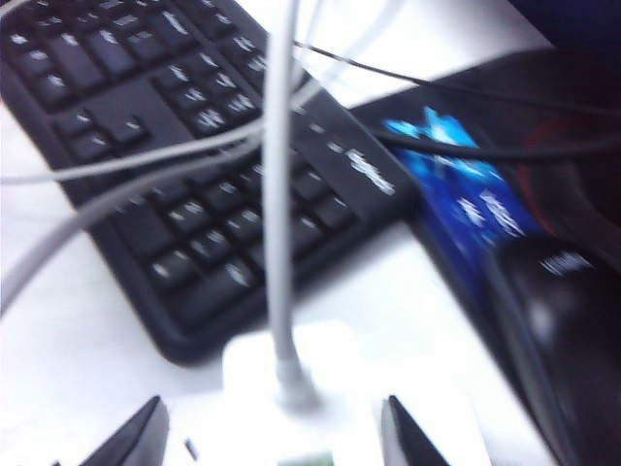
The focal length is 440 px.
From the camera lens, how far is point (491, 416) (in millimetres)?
194

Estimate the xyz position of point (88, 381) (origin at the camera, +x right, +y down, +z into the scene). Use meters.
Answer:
(-0.097, 0.064, 0.189)

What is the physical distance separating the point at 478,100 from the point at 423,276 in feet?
0.453

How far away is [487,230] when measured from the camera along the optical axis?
23.4 centimetres

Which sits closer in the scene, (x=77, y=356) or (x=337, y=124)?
(x=77, y=356)

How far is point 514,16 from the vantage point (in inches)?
14.84

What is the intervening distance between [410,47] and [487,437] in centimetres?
27.0

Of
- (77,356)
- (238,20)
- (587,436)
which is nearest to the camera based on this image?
(587,436)

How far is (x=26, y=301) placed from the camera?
0.206 m

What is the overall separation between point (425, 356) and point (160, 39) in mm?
232

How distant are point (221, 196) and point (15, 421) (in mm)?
127

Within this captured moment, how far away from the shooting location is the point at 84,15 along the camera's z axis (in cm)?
27.1

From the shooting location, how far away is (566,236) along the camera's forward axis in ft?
0.778

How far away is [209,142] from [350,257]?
0.095 m

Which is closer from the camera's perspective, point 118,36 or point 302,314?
point 302,314

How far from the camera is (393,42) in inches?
13.21

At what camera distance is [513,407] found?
0.197 meters

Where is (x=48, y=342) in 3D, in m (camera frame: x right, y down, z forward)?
(-0.119, 0.049, 0.197)

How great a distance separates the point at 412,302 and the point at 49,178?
203 millimetres

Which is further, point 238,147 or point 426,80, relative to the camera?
point 426,80

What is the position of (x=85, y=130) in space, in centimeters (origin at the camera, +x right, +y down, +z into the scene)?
(-12.0, -5.2, 23.0)

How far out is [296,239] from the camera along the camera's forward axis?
204 mm

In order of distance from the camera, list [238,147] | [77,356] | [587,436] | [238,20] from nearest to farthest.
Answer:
[587,436] → [77,356] → [238,147] → [238,20]
